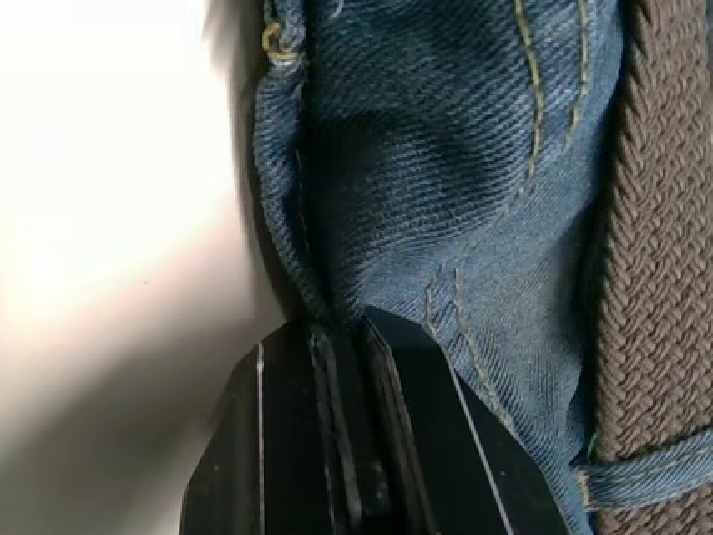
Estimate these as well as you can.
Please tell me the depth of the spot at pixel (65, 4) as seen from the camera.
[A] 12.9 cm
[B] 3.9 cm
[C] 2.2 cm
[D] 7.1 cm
D
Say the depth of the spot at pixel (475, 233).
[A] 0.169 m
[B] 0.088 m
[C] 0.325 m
B
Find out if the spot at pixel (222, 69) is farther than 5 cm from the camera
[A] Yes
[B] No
A
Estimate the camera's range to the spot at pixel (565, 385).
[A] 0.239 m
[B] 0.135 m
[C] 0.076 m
B
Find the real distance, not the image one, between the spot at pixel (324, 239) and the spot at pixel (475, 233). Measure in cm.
2.0 cm
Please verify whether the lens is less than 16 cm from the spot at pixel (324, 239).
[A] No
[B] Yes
B
